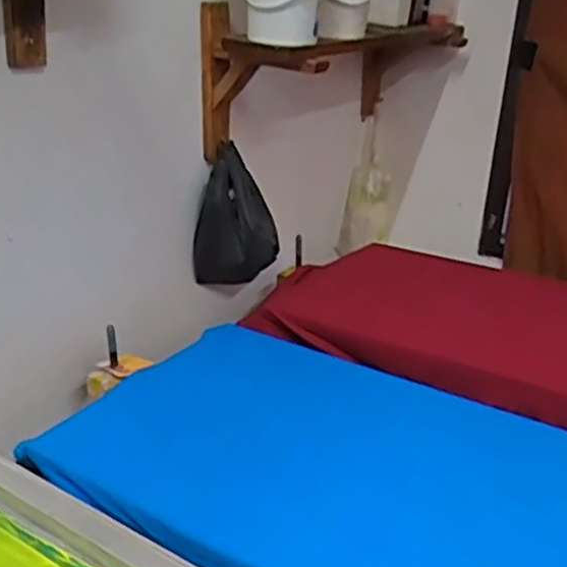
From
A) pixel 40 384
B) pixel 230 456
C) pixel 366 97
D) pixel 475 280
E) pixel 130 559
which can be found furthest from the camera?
pixel 366 97

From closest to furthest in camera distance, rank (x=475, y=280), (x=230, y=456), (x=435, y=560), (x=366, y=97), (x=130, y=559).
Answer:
(x=130, y=559), (x=435, y=560), (x=230, y=456), (x=475, y=280), (x=366, y=97)

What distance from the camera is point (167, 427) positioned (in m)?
1.029

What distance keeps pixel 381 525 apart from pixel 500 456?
173mm

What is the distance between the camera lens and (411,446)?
3.119ft

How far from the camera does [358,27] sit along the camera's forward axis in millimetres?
1180

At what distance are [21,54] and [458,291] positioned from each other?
2.836ft

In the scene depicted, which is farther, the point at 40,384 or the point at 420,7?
the point at 420,7

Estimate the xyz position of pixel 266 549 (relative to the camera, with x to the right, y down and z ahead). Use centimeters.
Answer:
(-2.3, 35.5, 96.4)

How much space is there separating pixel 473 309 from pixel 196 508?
687mm

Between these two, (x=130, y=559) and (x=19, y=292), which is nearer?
(x=130, y=559)

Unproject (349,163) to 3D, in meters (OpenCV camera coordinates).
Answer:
(0.144, -0.262, 1.622)

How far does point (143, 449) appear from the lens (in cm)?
101.2

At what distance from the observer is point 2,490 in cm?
77.3

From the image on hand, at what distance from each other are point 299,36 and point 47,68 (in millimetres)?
370

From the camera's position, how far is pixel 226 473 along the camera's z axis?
3.274 ft

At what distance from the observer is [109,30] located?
101.6 centimetres

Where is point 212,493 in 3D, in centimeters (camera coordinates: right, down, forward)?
(-9.7, 28.6, 98.5)

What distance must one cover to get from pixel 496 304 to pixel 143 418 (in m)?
0.708

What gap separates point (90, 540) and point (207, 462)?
31.6 centimetres

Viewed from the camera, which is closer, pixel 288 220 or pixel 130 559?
pixel 130 559

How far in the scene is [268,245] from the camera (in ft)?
4.215

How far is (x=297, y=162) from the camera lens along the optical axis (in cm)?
160.5
